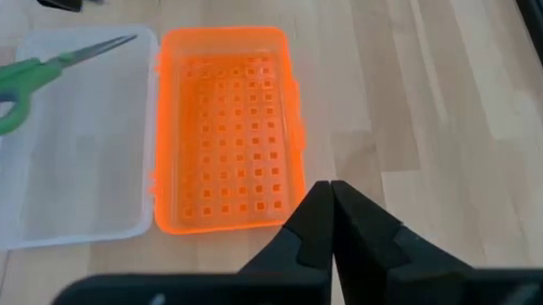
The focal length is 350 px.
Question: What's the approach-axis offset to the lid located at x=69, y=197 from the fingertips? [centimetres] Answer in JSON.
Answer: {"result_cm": 19.2}

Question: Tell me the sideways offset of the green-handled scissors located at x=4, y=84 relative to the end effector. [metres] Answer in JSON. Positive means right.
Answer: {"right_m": -0.205}

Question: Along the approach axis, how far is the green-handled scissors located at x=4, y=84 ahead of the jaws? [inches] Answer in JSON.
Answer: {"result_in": 5.1}

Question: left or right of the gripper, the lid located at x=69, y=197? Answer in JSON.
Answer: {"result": "left"}

